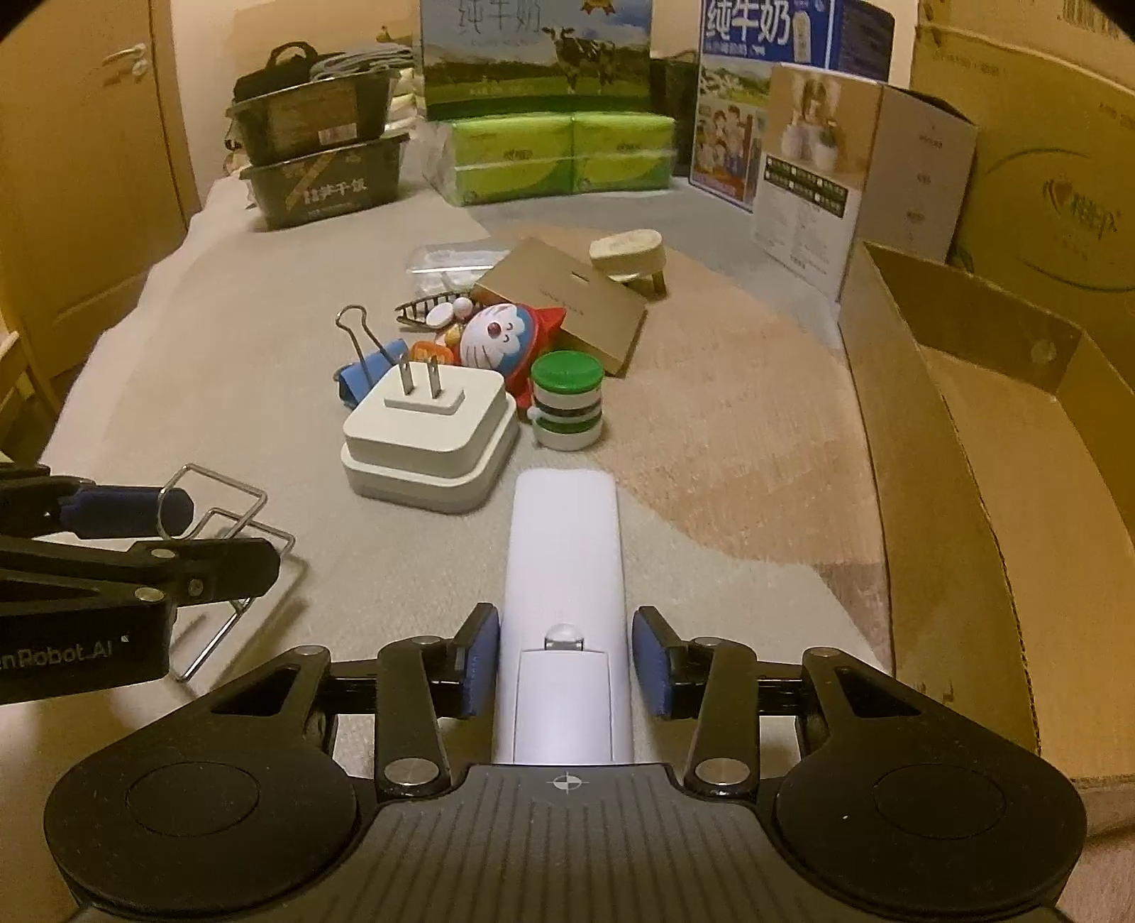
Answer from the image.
Question: In a top-to-bottom list of what's in the photo, would the round cat-face toy be placed ahead of the white remote control?
A) yes
B) no
Answer: A

Question: Measuring in pixels up from the bottom edge of the photo, is the white remote control at a greater height than the round cat-face toy?
A) yes
B) no
Answer: B

